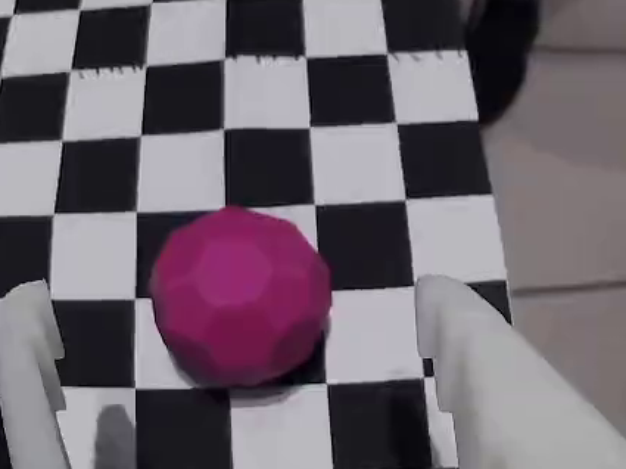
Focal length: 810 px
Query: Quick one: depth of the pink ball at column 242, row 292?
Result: The depth is 5.3 in.
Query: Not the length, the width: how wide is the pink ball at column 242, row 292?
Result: It measures about 1.3 in.
